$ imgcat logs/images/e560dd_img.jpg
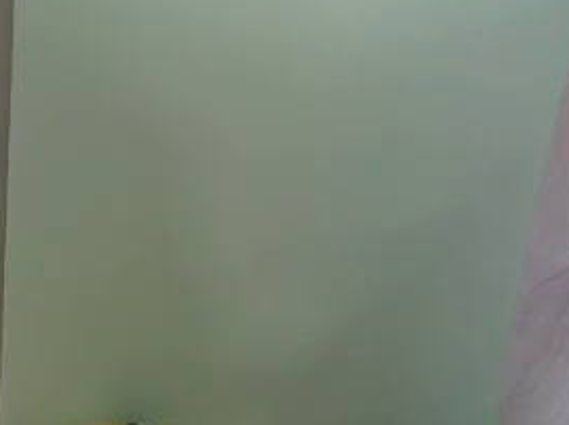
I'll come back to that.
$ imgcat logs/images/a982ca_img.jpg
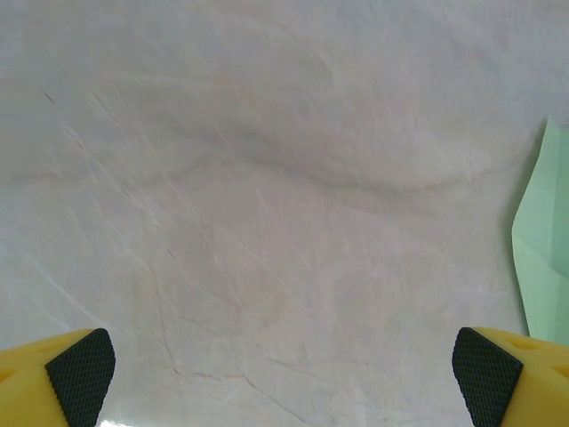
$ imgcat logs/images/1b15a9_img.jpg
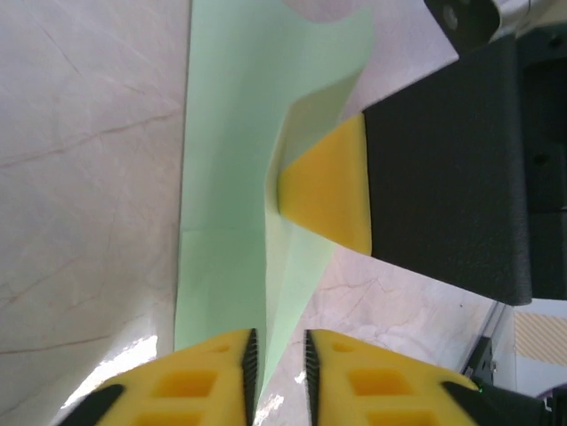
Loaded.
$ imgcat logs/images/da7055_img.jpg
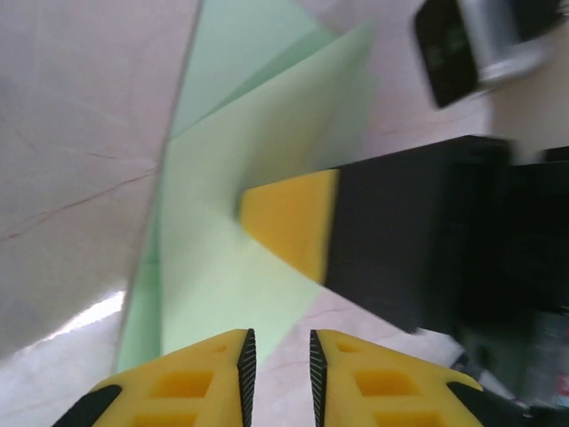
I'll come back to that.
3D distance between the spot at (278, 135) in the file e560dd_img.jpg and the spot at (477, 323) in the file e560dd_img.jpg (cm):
6
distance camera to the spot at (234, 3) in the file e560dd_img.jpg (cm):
9
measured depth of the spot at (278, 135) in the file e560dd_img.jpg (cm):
10
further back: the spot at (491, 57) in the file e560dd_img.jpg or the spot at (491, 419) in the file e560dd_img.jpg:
spot at (491, 419) in the file e560dd_img.jpg
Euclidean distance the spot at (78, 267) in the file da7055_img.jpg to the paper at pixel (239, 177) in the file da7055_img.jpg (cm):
6
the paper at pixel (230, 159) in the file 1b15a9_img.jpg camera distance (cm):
13
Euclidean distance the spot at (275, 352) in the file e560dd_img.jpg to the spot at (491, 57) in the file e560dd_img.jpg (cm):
5
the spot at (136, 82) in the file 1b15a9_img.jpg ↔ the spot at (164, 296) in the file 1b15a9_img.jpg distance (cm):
7
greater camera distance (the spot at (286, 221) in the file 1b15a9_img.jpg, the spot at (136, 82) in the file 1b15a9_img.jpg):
spot at (286, 221) in the file 1b15a9_img.jpg
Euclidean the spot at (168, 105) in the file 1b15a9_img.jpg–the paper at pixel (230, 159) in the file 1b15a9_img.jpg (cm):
3
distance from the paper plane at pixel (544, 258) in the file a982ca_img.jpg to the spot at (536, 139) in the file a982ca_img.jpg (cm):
9
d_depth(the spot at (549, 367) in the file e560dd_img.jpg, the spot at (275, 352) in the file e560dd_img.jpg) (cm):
5
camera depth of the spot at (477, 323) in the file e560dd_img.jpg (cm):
14
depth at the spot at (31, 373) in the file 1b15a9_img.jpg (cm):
8
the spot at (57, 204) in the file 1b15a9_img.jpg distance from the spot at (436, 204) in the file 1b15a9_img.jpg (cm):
9
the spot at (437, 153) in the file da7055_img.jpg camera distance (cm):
10
